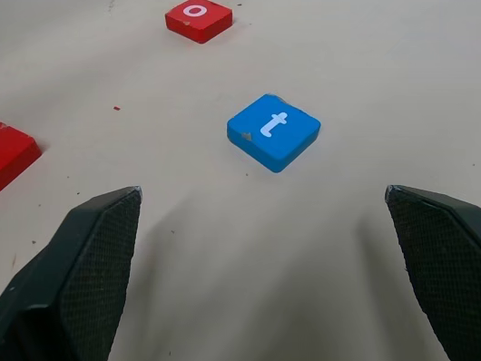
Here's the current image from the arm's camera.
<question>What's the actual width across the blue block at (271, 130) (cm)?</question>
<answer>roughly 3 cm</answer>
